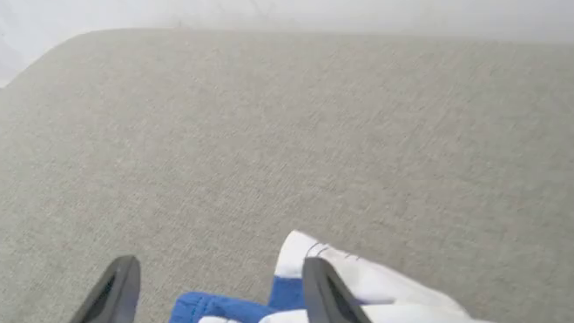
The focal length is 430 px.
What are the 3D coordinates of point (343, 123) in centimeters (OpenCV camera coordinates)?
(3.8, -2.5, 31.2)

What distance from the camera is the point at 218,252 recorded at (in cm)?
24.8

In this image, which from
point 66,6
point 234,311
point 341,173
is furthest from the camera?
point 66,6

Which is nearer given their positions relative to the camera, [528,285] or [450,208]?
[528,285]

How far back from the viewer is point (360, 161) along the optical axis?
0.914ft

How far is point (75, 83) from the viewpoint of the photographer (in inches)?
19.39

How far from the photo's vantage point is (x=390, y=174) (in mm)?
265

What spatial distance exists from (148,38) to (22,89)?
0.591ft

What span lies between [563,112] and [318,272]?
0.241 metres

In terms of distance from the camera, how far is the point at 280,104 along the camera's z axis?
348 millimetres

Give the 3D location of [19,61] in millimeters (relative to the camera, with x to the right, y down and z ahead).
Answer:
(-769, -296, 1207)

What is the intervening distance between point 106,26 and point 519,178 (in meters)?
0.823

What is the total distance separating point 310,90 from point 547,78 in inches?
6.11

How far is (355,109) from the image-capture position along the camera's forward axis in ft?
1.061

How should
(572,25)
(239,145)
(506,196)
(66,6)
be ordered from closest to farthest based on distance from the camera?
(506,196) < (239,145) < (572,25) < (66,6)

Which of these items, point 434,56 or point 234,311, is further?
point 434,56

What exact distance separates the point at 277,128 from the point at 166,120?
0.349ft

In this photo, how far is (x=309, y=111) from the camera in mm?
333

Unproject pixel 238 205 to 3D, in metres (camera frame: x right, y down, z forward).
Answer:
(-0.031, 0.027, 0.272)

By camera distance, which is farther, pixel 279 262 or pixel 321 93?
pixel 321 93

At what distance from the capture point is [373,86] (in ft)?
1.121

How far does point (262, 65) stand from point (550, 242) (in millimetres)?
277

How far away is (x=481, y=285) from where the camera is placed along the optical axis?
200 mm
